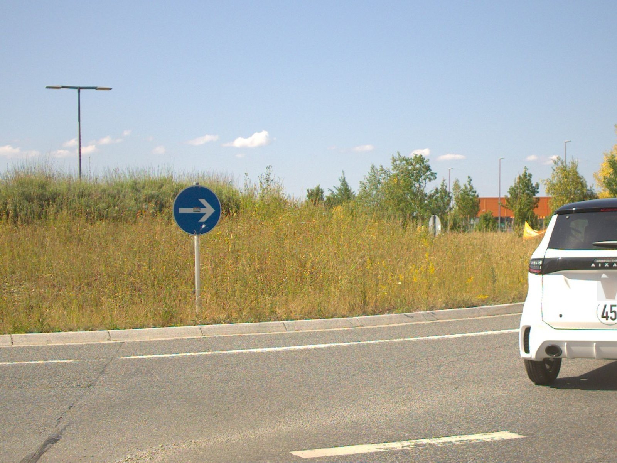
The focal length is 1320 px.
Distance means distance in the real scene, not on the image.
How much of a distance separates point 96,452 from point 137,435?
590 millimetres

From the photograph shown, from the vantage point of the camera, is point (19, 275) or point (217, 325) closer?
point (217, 325)

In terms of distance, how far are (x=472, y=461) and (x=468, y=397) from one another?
7.89ft

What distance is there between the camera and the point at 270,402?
981cm

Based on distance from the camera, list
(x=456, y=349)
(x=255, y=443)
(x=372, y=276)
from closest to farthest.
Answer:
1. (x=255, y=443)
2. (x=456, y=349)
3. (x=372, y=276)

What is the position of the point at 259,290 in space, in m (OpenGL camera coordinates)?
(-0.62, -0.73, -16.51)

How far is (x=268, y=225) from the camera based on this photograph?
22.7 metres

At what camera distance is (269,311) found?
50.7ft

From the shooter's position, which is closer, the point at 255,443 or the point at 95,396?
the point at 255,443

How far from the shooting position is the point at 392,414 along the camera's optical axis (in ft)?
30.0

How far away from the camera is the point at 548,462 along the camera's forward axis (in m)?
7.42

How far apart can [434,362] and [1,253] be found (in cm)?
788

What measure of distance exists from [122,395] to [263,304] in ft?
18.8

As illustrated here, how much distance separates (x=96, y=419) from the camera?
8.97 metres

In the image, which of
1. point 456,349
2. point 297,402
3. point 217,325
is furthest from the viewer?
point 217,325

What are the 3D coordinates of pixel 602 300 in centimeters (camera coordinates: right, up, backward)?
(214, -50, -959)

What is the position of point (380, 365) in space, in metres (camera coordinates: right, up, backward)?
(0.64, -1.19, -11.76)

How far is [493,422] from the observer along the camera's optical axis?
8862mm

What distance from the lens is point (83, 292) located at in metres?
16.6

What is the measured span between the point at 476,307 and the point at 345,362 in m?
5.06

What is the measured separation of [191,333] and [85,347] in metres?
1.22

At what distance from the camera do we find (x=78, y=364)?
12133mm

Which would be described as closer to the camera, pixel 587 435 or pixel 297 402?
pixel 587 435
